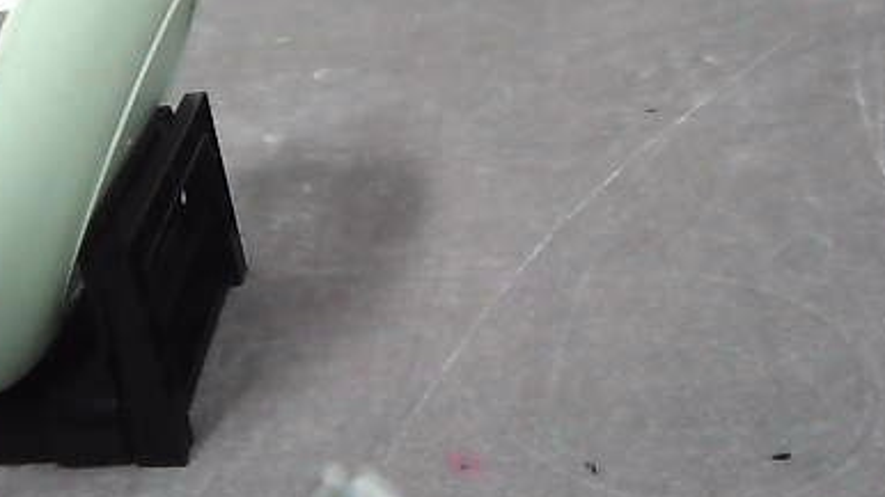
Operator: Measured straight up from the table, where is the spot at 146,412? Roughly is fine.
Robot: approx. 2 cm
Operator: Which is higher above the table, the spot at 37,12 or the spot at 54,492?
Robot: the spot at 37,12
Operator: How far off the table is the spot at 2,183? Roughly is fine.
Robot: approx. 12 cm
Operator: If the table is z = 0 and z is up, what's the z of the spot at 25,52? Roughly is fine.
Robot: approx. 14 cm
